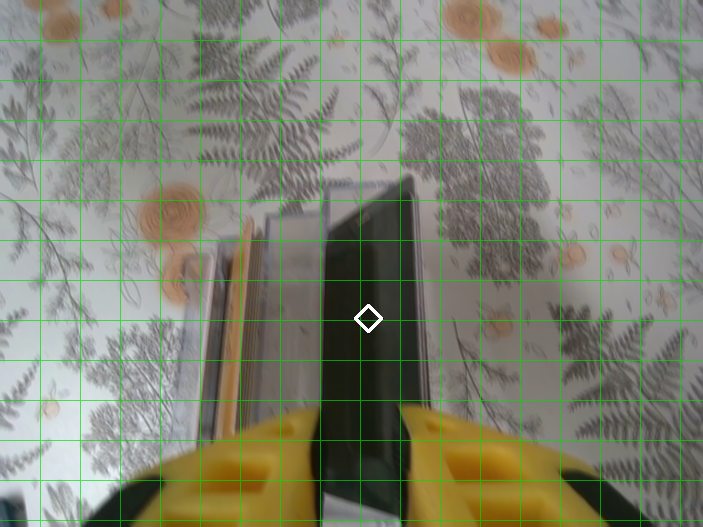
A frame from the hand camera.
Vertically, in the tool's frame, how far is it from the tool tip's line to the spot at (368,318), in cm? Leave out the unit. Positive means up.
0.2
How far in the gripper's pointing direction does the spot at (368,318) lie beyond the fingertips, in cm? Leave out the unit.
4.1
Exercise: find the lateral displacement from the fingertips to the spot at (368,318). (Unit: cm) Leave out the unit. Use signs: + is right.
0.3
